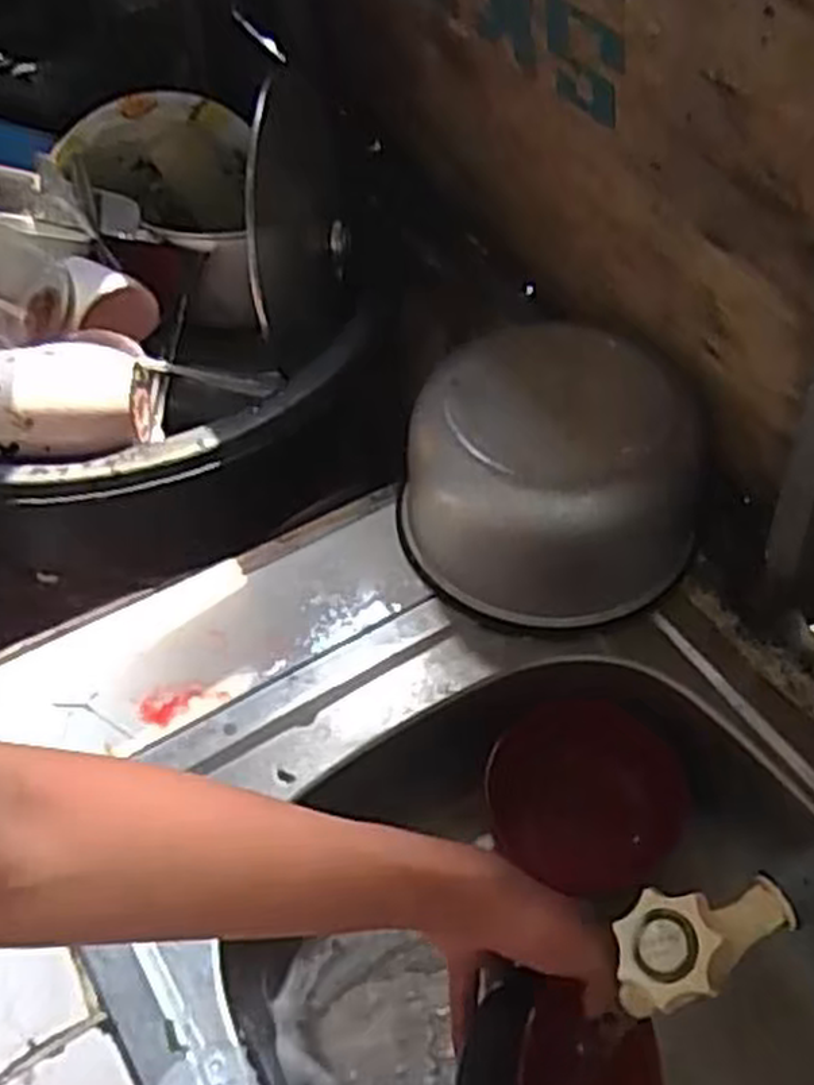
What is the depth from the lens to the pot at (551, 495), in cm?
73.4
